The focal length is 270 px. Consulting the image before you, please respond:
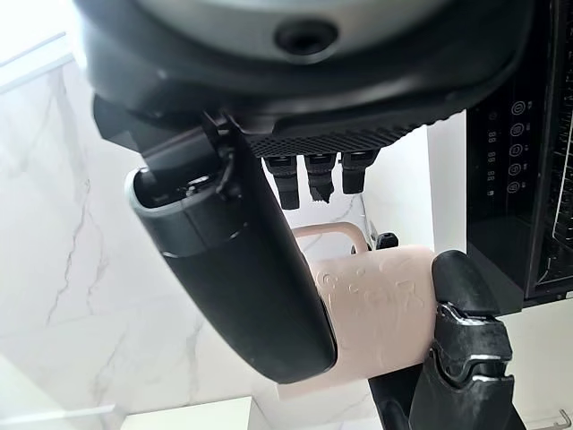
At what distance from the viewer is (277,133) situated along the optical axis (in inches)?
2.65

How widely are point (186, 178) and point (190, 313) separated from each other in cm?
112.2

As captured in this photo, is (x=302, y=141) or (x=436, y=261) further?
(x=436, y=261)

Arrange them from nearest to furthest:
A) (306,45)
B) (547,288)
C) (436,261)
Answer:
(306,45) → (436,261) → (547,288)

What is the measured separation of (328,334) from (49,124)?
1.001 m

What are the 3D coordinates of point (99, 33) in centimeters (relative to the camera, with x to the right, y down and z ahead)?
(-3.1, -3.2, 4.5)

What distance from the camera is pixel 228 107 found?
0.189ft

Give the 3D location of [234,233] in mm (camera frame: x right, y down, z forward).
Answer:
(-14, 3, 71)

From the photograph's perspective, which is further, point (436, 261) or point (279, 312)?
point (436, 261)

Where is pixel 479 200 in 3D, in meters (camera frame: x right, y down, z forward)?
(0.253, -0.030, 0.357)

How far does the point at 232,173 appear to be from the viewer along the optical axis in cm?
6.7

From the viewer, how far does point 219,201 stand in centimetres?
6.7

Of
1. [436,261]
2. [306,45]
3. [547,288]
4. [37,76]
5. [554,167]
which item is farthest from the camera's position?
[37,76]

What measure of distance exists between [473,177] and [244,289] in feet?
1.212

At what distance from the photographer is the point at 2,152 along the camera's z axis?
2.573ft

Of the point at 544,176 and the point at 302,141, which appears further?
the point at 544,176

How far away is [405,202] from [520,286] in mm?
247

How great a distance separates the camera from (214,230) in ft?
0.227

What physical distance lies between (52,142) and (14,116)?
0.370 feet

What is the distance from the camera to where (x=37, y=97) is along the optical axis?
2.386ft

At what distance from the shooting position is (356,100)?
0.057 meters

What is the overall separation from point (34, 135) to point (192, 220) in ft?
3.348

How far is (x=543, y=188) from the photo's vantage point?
1.152 feet
